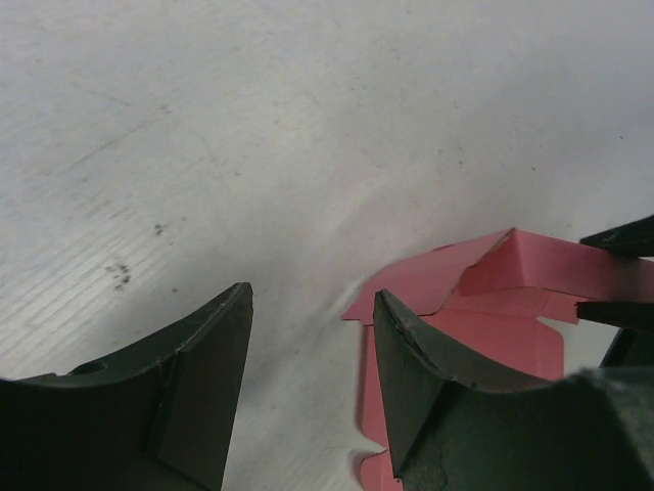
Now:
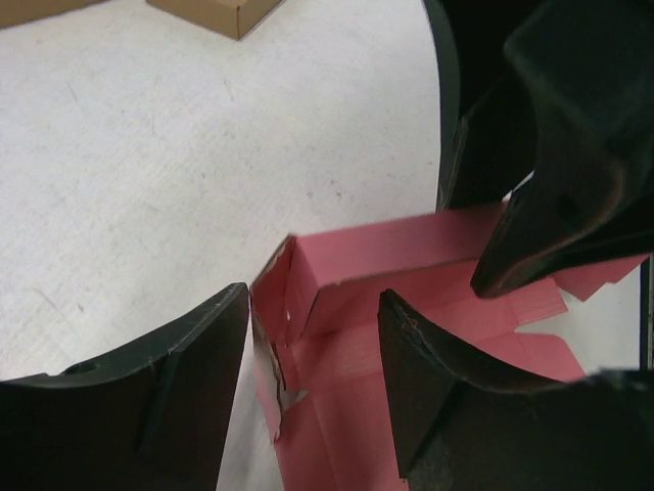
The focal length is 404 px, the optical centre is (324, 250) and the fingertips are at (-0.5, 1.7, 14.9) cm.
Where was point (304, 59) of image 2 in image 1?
[480, 2]
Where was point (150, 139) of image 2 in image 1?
[328, 19]
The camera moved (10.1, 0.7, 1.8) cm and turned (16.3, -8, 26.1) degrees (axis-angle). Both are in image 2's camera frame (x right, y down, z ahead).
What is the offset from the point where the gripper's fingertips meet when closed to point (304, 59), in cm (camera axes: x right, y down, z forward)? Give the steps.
Same point in image 1: (480, 2)
Lens distortion: small
Corrected for the turn = (480, 2) rotated by (-16.3, 8, -26.1) degrees = (428, 81)
Disparity in x = 428 − 304 = 124 px
Pixels from centre = 428 − 324 = 104 px
Depth = (focal length × move right − pixels from centre × move ahead) ÷ disparity = (404 × 10.1 − 104 × 1.8) ÷ 124 = (4080.4 − 187.2) ÷ 124 = 3893.2 ÷ 124 = 31.4 cm
Right of the camera = (x − centre x) × depth ÷ focal length = (304 − 324) × 31.4 ÷ 404 = -1.6 cm
Down from the camera = (y − centre y) × depth ÷ focal length = (59 − 250) × 31.4 ÷ 404 = -14.8 cm
Offset = (right, down, depth) − fingertips = (-1.6, -14.8, 31.4) − (-0.5, 1.7, 14.9) = (-1.1, -16.5, 16.5) cm
If I closed now, would that point be between the fingertips? no
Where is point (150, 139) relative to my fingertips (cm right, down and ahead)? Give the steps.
Same point in image 1: (328, 19)
Lens distortion: small
Corrected for the turn = (328, 19) rotated by (-16.3, 8, -26.1) degrees = (313, 158)
Disparity in x = 313 − 150 = 163 px
Pixels from centre = 313 − 324 = -11 px
Depth = (focal length × move right − pixels from centre × move ahead) ÷ disparity = (404 × 10.1 − (-11) × 1.8) ÷ 163 = (4080.4 − (-19.8)) ÷ 163 = 4100.2 ÷ 163 = 25.2 cm
Right of the camera ≈ -11.0 cm
Down from the camera ≈ -7.0 cm
Offset = (right, down, depth) − fingertips = (-11.0, -7.0, 25.2) − (-0.5, 1.7, 14.9) = (-10.5, -8.7, 10.3) cm
If I closed now, would that point be between the fingertips? no
